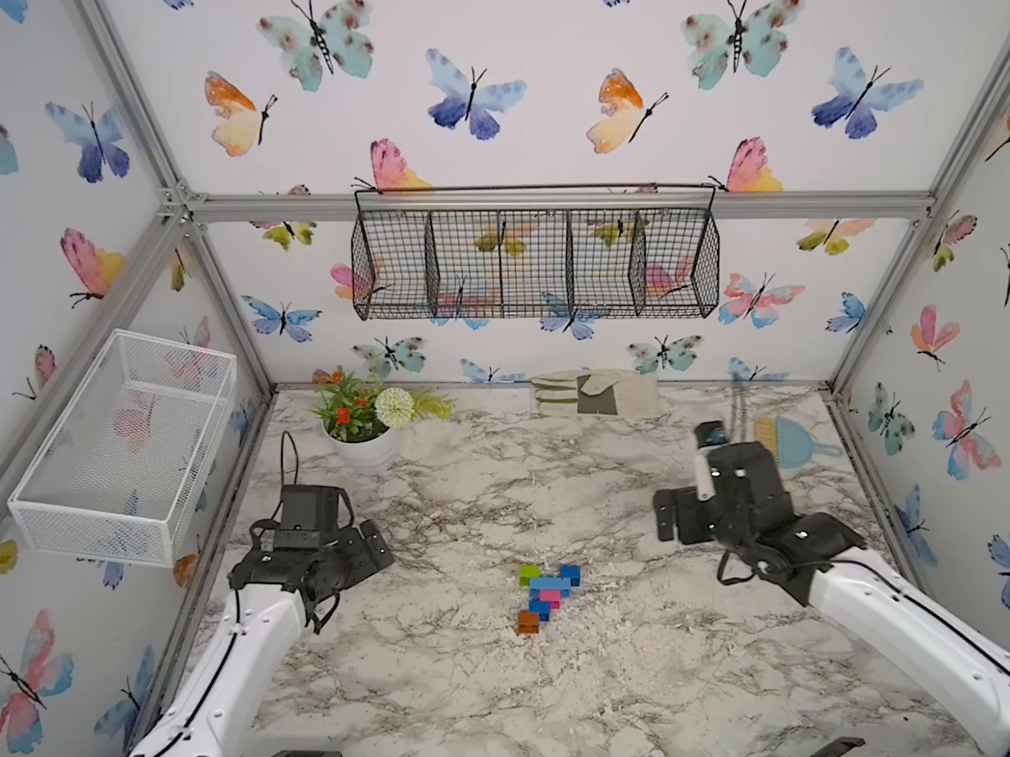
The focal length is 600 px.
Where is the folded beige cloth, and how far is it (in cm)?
(608, 392), 122.2 cm
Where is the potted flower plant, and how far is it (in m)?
(361, 420), 0.979 m
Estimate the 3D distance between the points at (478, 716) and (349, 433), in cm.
47.6
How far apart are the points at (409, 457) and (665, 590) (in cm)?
51.2
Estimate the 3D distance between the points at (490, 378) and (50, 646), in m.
0.831
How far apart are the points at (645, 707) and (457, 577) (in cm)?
34.0
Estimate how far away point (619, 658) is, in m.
0.886
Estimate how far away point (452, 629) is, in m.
0.913
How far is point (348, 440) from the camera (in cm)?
97.9
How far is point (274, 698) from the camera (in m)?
0.847
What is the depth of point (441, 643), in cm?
90.0
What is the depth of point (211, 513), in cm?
109.1
